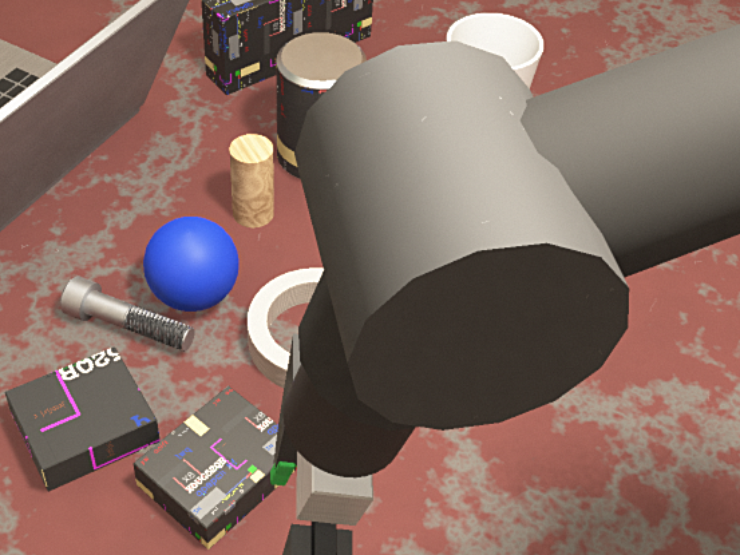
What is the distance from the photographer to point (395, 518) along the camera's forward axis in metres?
0.750

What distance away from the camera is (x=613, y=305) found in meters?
0.317

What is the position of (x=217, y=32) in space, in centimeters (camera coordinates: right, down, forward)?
(-13.8, -22.1, 99.7)

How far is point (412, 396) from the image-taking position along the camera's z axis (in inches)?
12.99

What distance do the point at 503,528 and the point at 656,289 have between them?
0.852 ft

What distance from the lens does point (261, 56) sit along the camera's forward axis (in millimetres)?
1036

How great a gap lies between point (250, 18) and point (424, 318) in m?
0.745

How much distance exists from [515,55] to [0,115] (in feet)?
1.494

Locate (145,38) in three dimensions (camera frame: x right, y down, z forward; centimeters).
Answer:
(-17.7, -18.9, 86.6)

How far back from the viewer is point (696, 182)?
1.084 feet

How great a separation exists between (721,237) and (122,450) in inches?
20.09

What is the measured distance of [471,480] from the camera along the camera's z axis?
2.538 ft

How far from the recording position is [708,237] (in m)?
0.347

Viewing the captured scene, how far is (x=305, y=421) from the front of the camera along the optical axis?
41.3 centimetres

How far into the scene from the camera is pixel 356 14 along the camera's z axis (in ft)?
3.542

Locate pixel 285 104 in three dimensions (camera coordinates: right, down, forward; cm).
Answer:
(-6.9, -14.2, 91.4)
